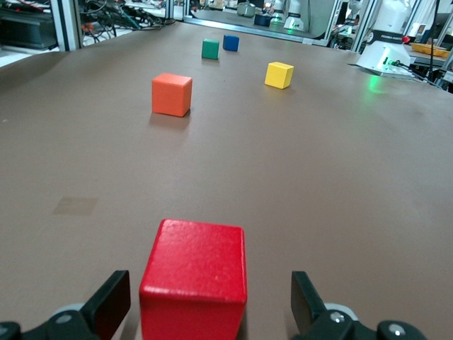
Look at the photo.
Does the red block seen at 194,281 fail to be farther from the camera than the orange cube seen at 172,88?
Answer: yes
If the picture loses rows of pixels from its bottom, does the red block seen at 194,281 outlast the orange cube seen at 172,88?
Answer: no
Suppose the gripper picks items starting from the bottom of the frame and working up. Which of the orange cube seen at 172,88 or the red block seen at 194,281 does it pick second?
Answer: the orange cube
